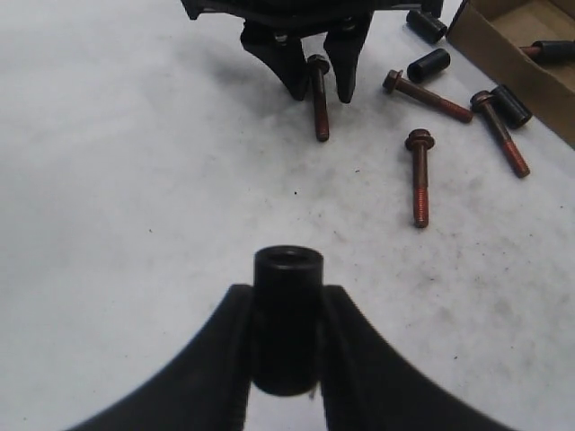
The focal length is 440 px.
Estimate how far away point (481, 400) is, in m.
0.248
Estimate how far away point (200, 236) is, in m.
0.272
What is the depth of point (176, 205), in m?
0.280
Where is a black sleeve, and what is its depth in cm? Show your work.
Position in the image: (287, 314)
Edge pixels: (286, 396), (288, 245)
Size in pixels = √((288 - 286)² + (396 - 245)²) = 151 px
Physical size ≈ 3.6 cm
Distance = focal length × physical size / size in pixels = 440 × 3.6 / 151 = 10.5 cm
